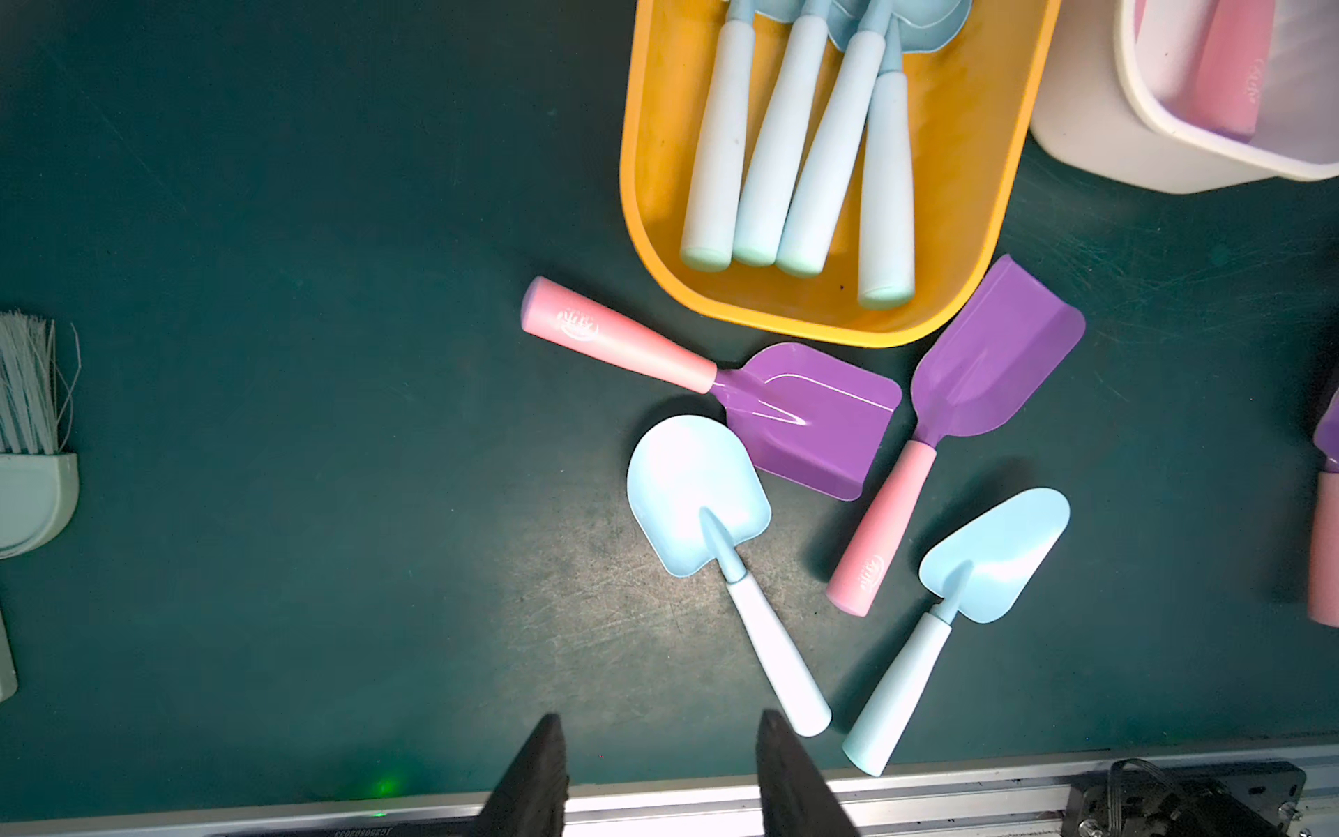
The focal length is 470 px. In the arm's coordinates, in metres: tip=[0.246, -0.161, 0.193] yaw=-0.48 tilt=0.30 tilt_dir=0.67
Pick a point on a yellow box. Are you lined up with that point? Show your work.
Yellow box: at (973, 85)
Where the gripper would land: (626, 473)
Offset right in the picture: about 0.163 m
Offset up in the picture: about 0.176 m
Picture right, in the arm's axes = (cos(yaw), sin(yaw)) = (cos(-0.48), sin(-0.48)) = (0.887, -0.462)
Picture up, in the arm's axes = (-sin(yaw), cos(yaw)) = (0.462, 0.887)
Move = offset right * picture right + offset up * picture up = 0.163 * (0.887, -0.462) + 0.176 * (0.462, 0.887) = (0.226, 0.081) m
New position = tip + move = (0.246, -0.161) + (0.226, 0.081) = (0.472, -0.080) m
Distance to move = sqrt(0.226^2 + 0.081^2) = 0.240 m
Lined up (within 0.02 m)? 0.240 >= 0.02, so no
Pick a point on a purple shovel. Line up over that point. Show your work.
Purple shovel: at (1011, 335)
Where the gripper would land: (626, 473)
Offset right in the picture: about 0.224 m
Offset up in the picture: about 0.070 m
Picture right, in the arm's axes = (cos(yaw), sin(yaw)) = (cos(-0.48), sin(-0.48)) = (0.887, -0.462)
Picture up, in the arm's axes = (-sin(yaw), cos(yaw)) = (0.462, 0.887)
Move = offset right * picture right + offset up * picture up = 0.224 * (0.887, -0.462) + 0.070 * (0.462, 0.887) = (0.231, -0.041) m
New position = tip + move = (0.246, -0.161) + (0.231, -0.041) = (0.477, -0.202) m
Distance to move = sqrt(0.231^2 + (-0.041)^2) = 0.235 m
Already lined up (within 0.02 m)? 0.235 >= 0.02, so no
